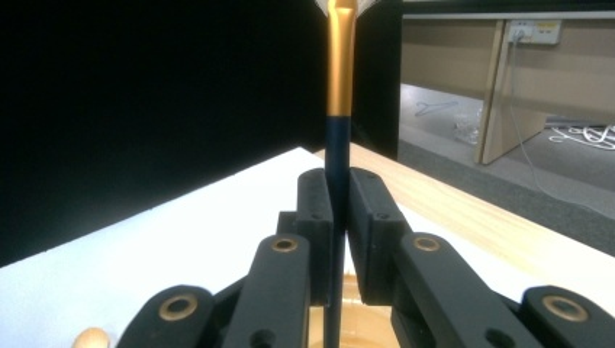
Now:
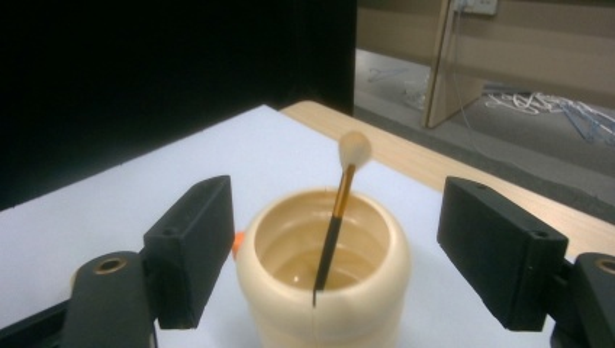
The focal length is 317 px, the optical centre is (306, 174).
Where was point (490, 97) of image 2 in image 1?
[555, 131]
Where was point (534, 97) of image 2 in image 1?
[610, 131]
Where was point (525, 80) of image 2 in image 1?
[598, 112]
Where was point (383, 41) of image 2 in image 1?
[431, 75]
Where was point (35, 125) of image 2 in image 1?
[73, 170]
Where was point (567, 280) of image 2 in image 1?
on the gripper
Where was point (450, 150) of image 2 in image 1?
[509, 189]
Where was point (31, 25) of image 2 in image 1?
[75, 77]
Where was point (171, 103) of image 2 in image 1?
[205, 147]
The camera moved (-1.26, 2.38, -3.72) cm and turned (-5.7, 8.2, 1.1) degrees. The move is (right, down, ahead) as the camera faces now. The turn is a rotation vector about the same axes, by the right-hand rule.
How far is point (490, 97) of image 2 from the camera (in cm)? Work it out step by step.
In image 1: (555, 131)
Lens distortion: small
Corrected for the turn = (555, 131) rotated by (5.7, -8.2, -1.1) degrees = (491, 100)
Disparity in y = 100 - 97 = 3 px, too small to triangulate
Estimated depth ~ 187.9 cm
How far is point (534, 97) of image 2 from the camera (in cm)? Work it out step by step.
In image 1: (610, 131)
Lens distortion: small
Corrected for the turn = (610, 131) rotated by (5.7, -8.2, -1.1) degrees = (536, 100)
Disparity in y = 100 - 97 = 3 px, too small to triangulate
Estimated depth ~ 184.6 cm
